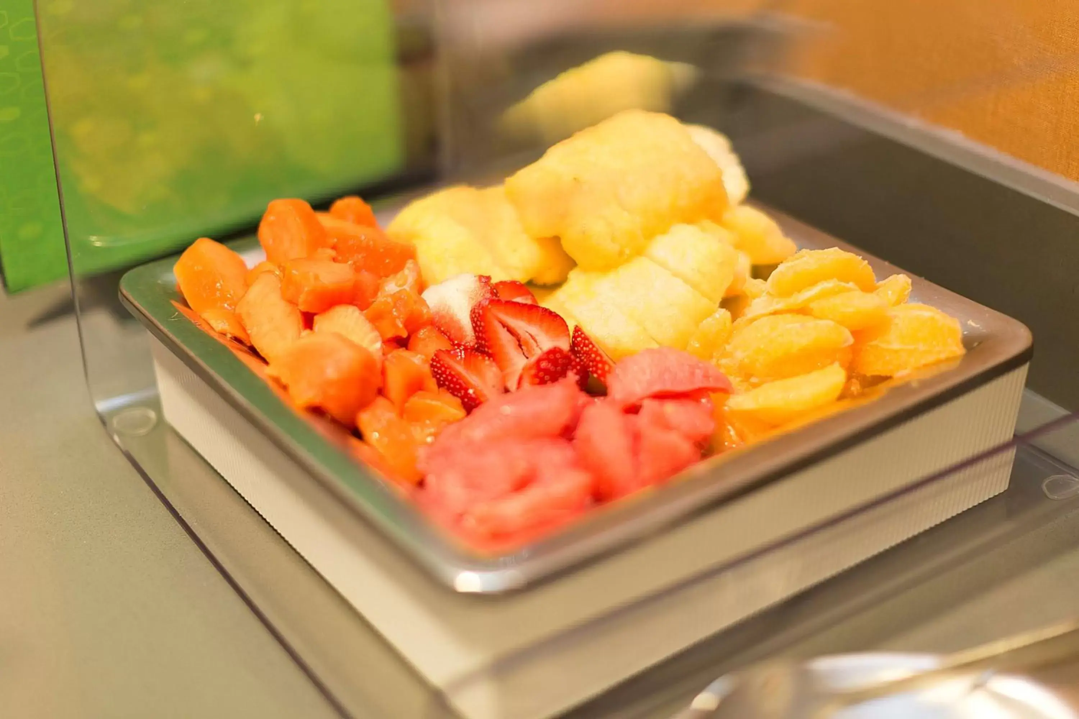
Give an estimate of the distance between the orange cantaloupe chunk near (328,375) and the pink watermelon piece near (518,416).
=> Approx. 8.4cm.
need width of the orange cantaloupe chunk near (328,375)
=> Approx. 3.2cm.
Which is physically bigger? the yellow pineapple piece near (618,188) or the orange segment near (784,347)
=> The yellow pineapple piece.
